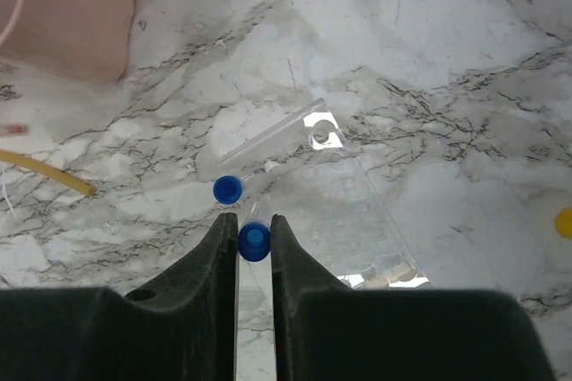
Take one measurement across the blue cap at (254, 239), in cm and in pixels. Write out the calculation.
Actual size ≈ 1.4 cm
Edges: (254, 222), (254, 261)
Size in pixels = 261 − 222 = 39 px
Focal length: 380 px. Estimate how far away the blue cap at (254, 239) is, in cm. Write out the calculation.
Distance from the camera = focal length × actual size ÷ size in pixels = 380 × 1.4 ÷ 39 = 13.6 cm
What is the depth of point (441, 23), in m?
0.250
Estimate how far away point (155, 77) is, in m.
0.262
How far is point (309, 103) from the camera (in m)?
0.256
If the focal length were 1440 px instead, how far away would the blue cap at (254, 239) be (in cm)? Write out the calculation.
Distance from the camera = focal length × actual size ÷ size in pixels = 1440 × 1.4 ÷ 39 = 51.7 cm
